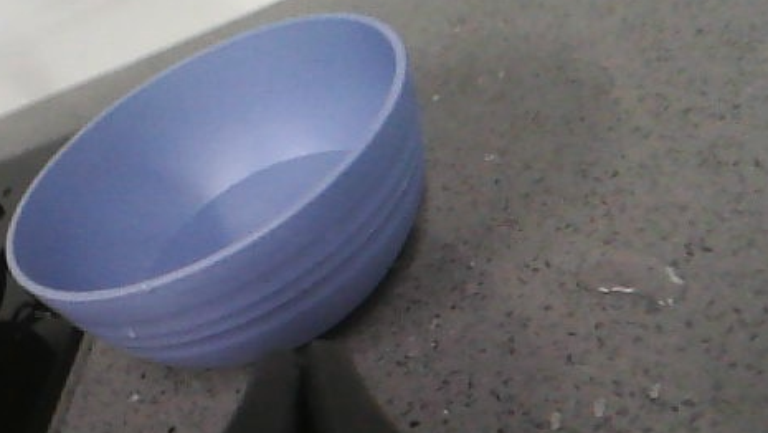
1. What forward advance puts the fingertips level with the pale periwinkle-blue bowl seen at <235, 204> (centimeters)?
21.8cm
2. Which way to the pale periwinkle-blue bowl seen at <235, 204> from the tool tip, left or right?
left
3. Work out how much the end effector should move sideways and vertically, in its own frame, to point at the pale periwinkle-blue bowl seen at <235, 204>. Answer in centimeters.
left: 2.7cm, down: 5.6cm
